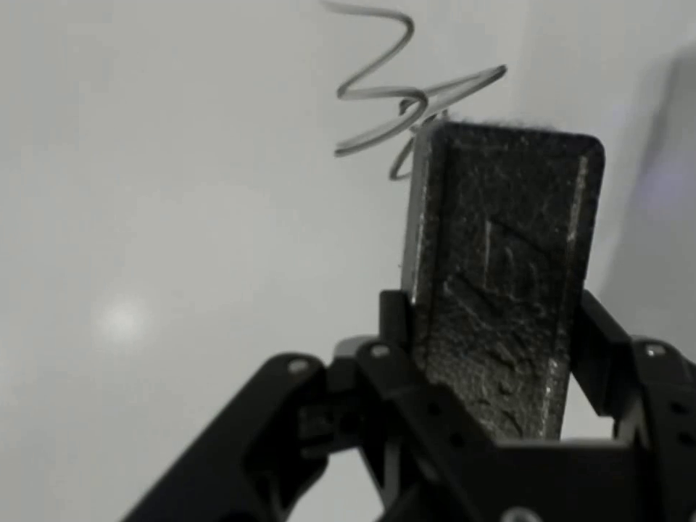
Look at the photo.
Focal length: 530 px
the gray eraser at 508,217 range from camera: 14.2 cm
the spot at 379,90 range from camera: 24.4 cm
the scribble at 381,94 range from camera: 24.5 cm
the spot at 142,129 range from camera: 26.8 cm
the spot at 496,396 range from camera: 15.0 cm
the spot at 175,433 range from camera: 28.9 cm
